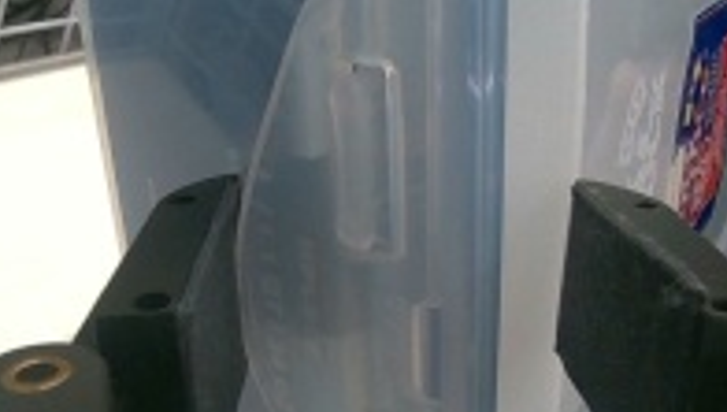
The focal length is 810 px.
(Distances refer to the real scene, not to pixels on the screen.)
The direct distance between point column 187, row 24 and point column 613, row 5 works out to 83 millimetres.
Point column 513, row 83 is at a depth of 120 millimetres.
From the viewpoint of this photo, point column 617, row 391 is 98 millimetres away.
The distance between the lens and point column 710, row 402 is 82 millimetres.
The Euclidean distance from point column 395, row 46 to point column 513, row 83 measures 21 millimetres.
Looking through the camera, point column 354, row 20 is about 114 millimetres away.
